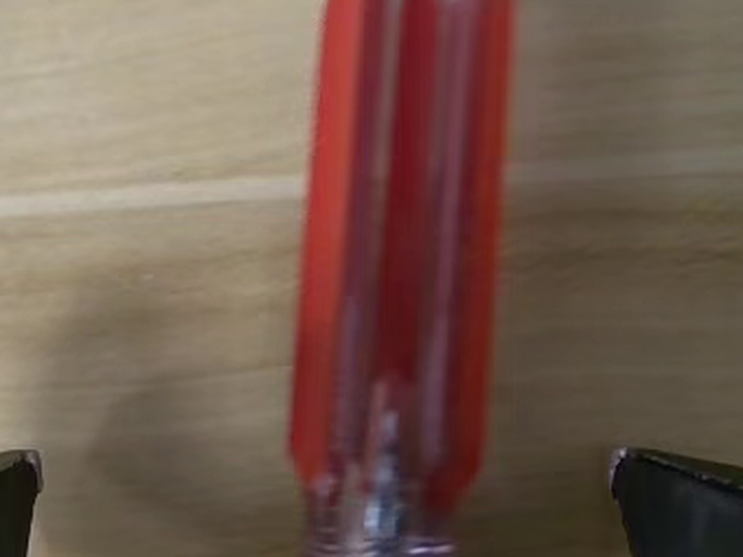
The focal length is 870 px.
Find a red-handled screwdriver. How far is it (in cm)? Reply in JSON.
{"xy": [417, 38], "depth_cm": 9.5}
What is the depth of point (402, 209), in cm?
9.4
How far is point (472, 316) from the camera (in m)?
0.095
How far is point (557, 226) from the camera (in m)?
0.108
